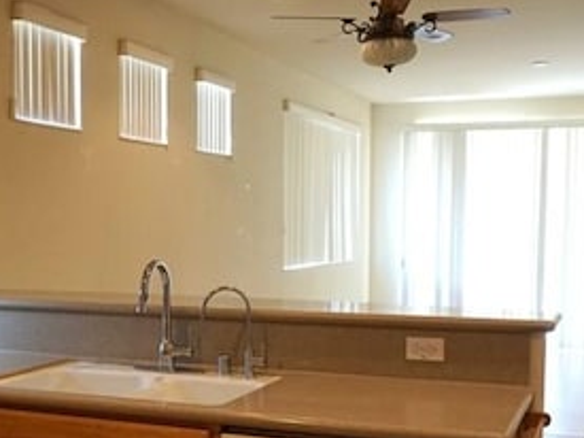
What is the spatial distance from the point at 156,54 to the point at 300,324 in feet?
9.42

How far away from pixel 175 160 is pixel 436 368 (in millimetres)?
3228

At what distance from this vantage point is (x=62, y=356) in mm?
3080

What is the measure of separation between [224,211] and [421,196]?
4.47 metres

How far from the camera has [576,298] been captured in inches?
379

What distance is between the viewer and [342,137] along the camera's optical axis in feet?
30.0

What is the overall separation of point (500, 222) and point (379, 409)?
798 centimetres

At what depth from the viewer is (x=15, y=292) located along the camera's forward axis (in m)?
3.60

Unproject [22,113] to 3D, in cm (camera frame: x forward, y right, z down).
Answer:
(416, -126, -49)

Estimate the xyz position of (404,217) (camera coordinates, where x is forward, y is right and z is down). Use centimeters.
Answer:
(1026, 128, 0)

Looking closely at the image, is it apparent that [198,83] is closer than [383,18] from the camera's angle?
No

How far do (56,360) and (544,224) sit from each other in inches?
300

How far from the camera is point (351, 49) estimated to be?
6.91 meters

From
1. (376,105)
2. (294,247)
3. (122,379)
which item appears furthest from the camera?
(376,105)

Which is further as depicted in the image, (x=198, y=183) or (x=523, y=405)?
(x=198, y=183)

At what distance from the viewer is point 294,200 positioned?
7.66m

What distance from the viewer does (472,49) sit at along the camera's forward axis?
6.89m

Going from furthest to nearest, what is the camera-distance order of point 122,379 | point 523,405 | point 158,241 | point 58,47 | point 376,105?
1. point 376,105
2. point 158,241
3. point 58,47
4. point 122,379
5. point 523,405

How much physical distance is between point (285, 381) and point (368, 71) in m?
5.65

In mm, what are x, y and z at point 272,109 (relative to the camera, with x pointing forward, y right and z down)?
(7105, -157, -850)

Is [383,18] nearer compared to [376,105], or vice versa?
[383,18]

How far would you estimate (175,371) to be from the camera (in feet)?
9.26

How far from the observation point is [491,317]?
2.60 metres
